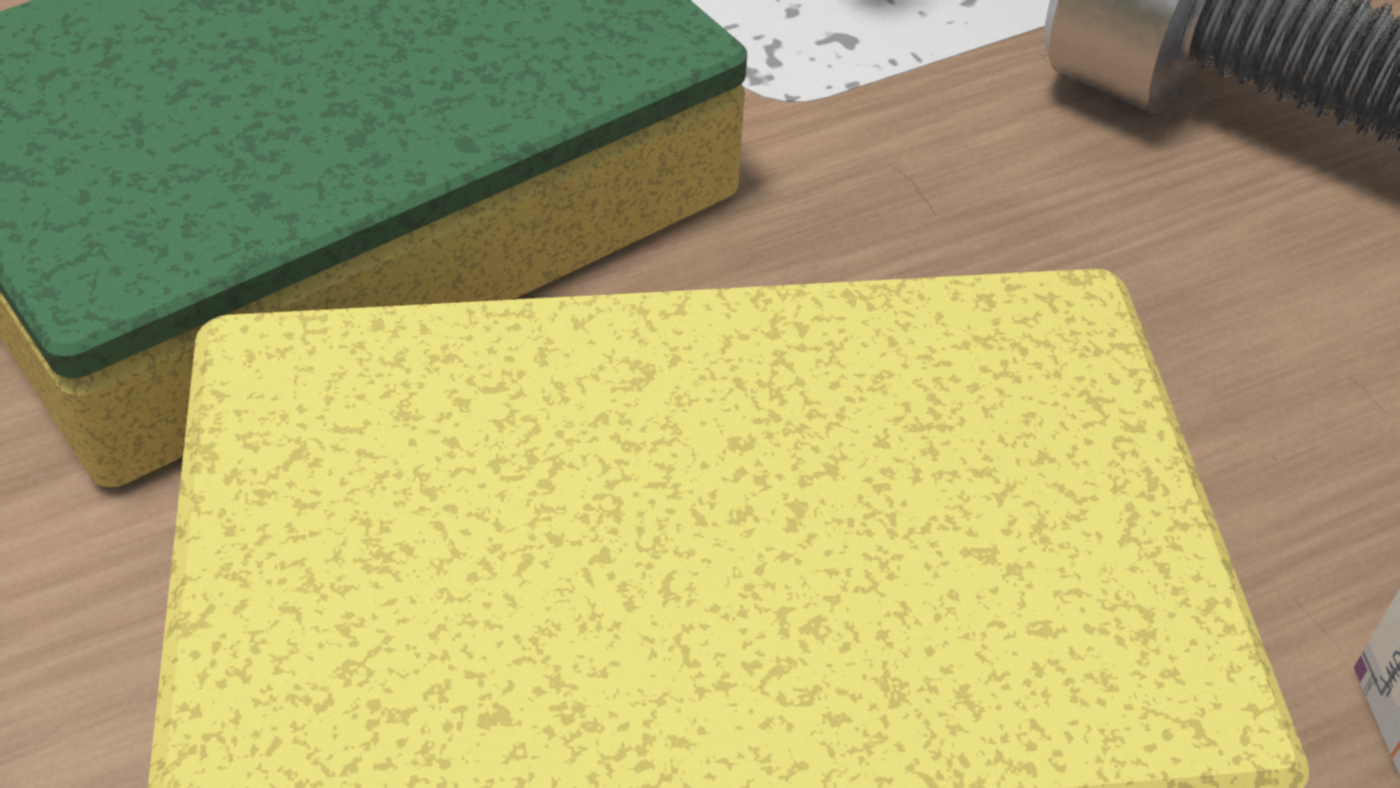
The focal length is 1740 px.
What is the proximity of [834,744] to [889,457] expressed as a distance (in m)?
0.038

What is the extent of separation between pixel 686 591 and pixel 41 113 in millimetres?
116

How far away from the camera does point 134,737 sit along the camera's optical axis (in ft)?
0.668

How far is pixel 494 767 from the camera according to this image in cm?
16.9

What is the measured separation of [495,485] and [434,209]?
52 millimetres

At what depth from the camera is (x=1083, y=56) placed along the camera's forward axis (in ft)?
0.895

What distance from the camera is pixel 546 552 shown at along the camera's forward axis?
186mm

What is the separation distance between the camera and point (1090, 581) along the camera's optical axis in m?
0.186

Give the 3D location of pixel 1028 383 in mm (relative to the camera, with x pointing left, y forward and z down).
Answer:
(-39, 204, -1)

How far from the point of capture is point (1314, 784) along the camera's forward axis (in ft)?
0.674

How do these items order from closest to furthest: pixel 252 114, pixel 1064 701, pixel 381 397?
pixel 1064 701, pixel 381 397, pixel 252 114

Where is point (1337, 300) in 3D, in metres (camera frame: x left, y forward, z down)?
(-0.095, 0.259, -0.014)

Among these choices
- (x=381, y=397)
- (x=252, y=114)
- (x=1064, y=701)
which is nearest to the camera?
(x=1064, y=701)

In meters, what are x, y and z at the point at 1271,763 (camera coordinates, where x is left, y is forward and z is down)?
(-0.056, 0.172, 0.037)

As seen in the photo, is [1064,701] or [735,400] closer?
[1064,701]

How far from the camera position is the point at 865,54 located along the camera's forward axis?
293 mm

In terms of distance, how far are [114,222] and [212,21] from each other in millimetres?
42

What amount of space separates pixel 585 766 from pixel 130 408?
0.277 feet

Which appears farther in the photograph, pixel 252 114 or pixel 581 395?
pixel 252 114

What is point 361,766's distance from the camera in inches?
6.62

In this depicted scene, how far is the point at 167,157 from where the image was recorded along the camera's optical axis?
22.8 cm

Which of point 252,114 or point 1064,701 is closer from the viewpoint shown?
point 1064,701
